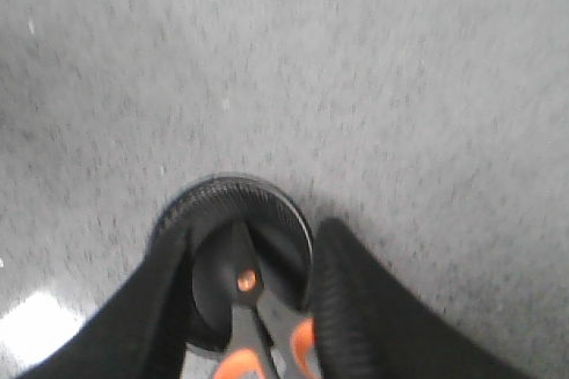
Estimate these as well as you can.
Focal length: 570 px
Query: on the wrist cam picture how far up or down is the scissors from where the fingers aim
(Unit: millimeters) A rough figure will do.
Result: down 114 mm
Query: How far away along the pointing direction is the scissors from the gripper fingertips? (Unit: millimeters) A rough figure will do.
Result: roughly 113 mm
Query: Sideways move to line up with the scissors, please. (Unit: millimeters) A rough figure will do.
Result: right 7 mm
